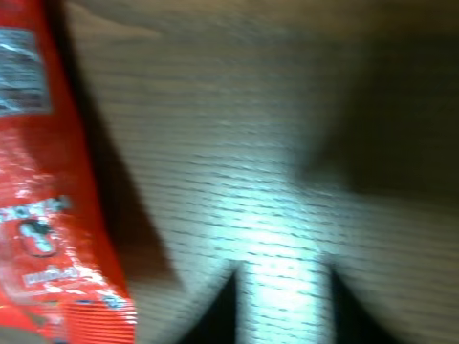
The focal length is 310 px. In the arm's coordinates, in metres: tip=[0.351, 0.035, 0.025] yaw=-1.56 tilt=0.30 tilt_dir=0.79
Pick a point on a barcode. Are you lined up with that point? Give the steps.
Barcode: at (9, 80)
Going straight down, the gripper lands at: (293, 235)
Offset right in the image ≈ -0.102 m
Offset up in the image ≈ 0.063 m
Image right, in the arm's axes = (cos(yaw), sin(yaw)) = (cos(-1.56), sin(-1.56)) = (0.011, -1.000)
Image up, in the arm's axes = (-sin(yaw), cos(yaw)) = (1.000, 0.011)
Move = offset right · image right + offset up · image up = -0.102 · (0.011, -1.000) + 0.063 · (1.000, 0.011) = (0.062, 0.103) m
Goal = tip + move = (0.351, 0.035) + (0.062, 0.103) = (0.413, 0.138) m
Distance to move = √(0.062² + 0.103²) = 0.120 m
Lined up (within 0.02 m)? 0.120 ≥ 0.02, so no
